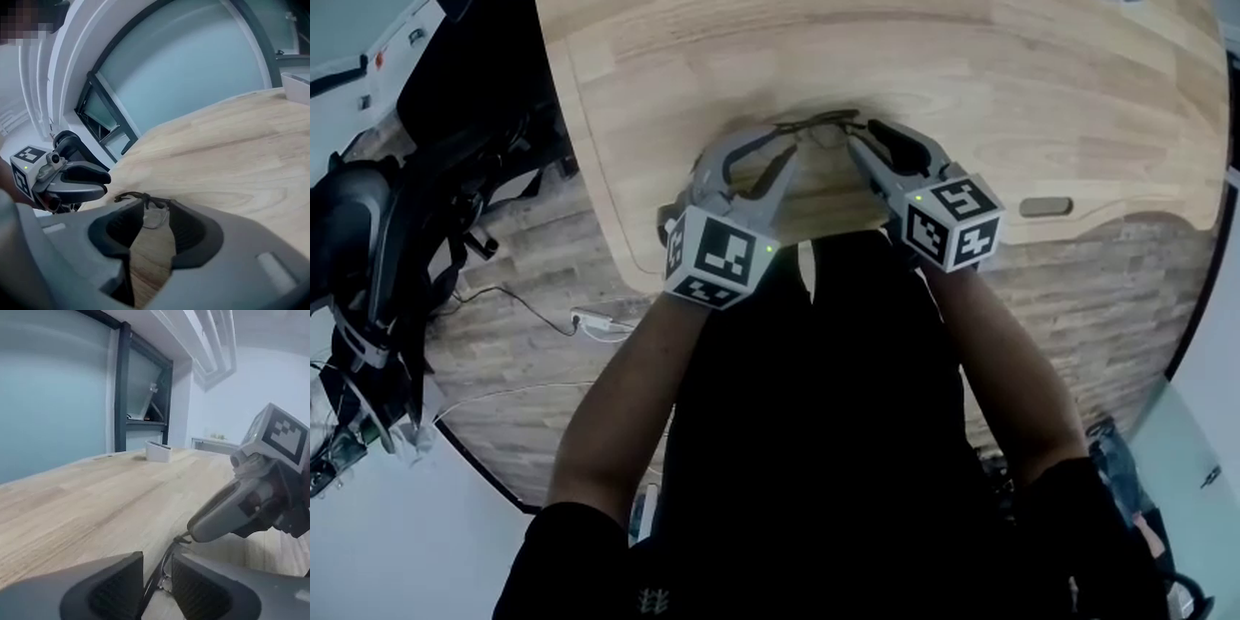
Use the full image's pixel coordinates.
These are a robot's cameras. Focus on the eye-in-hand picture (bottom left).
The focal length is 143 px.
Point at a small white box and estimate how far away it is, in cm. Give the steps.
Pixel: (158, 449)
Endpoints: (145, 452), (171, 452)
Apparent size = 171 - 145 = 26 px
Actual size: about 12.4 cm
Depth = focal length * actual size / apparent size = 143 * 12.4 / 26 = 68.2 cm
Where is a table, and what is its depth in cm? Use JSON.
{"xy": [41, 509], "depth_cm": 25.5}
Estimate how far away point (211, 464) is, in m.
0.733
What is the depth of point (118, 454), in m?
0.796
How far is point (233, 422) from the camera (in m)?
2.345
